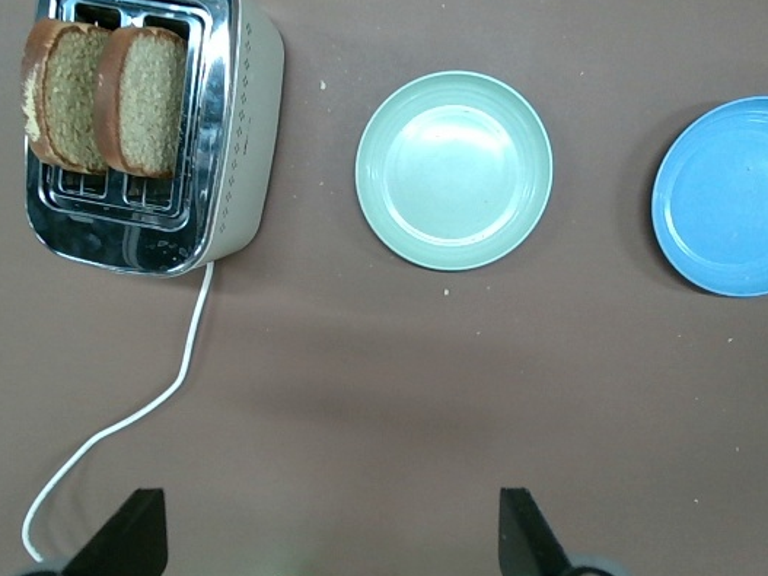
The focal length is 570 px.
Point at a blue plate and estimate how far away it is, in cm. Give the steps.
Position in the image: (745, 194)
Endpoints: (741, 99), (741, 296)
Size in the image = 296 - 99 = 197 px
Actual size: about 19.6 cm
Distance = focal length * actual size / size in the image = 570 * 19.6 / 197 = 56.7 cm
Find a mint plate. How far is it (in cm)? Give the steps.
Position in the image: (453, 172)
Endpoints: (354, 171), (553, 171)
Size in the image = 553 - 354 = 199 px
Actual size: about 19.9 cm
Distance = focal length * actual size / size in the image = 570 * 19.9 / 199 = 57.0 cm
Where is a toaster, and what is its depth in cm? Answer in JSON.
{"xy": [242, 120], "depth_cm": 45.9}
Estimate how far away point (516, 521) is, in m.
0.13
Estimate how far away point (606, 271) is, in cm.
60.0
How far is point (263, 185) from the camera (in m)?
0.57
